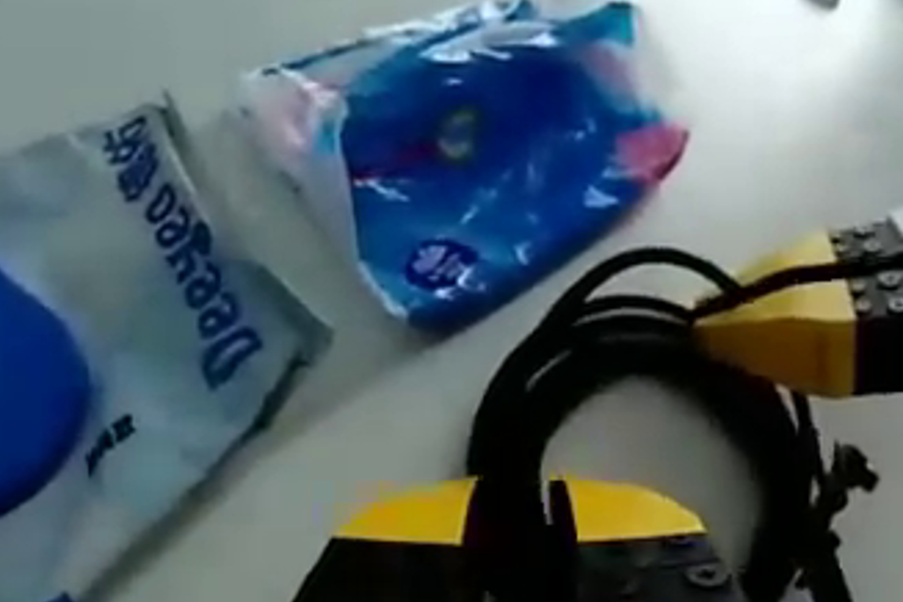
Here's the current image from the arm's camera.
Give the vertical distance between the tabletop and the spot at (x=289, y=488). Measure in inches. Its height is 0.0 in.
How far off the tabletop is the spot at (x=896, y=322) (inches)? It's 2.6 in up.
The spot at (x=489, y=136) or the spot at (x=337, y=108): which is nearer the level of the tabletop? It's the spot at (x=489, y=136).
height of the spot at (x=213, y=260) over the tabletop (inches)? It's 0.8 in up.
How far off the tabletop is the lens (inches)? It's 5.5 in up.
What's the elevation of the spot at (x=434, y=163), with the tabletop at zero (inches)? Its height is 0.7 in.
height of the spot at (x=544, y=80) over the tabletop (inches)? It's 1.0 in up.
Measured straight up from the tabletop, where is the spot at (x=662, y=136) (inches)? It's 0.6 in up.
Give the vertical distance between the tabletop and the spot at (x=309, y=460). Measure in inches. Its height is 0.0 in.
